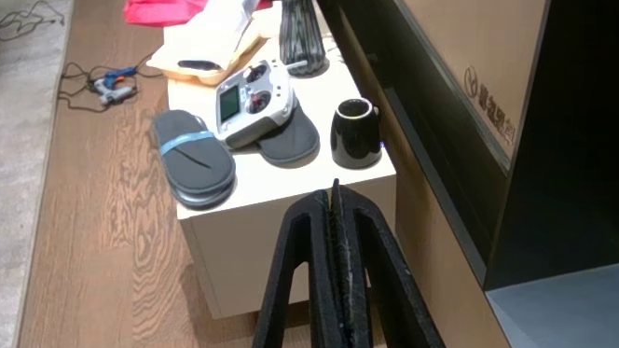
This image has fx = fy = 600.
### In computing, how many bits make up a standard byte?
A standard byte is made up of eight bits.

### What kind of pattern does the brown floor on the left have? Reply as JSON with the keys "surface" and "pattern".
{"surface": "brown floor", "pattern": "wood grain"}

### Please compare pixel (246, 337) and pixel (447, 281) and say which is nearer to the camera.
pixel (447, 281)

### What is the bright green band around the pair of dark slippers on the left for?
The band around the slippers is light blue rather than bright green, and it seems to hold the pair together.

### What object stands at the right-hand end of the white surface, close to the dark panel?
It is a dark, glossy mug.

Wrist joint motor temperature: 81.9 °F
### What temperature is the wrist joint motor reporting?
The wrist joint motor is reporting 81.9 °F.

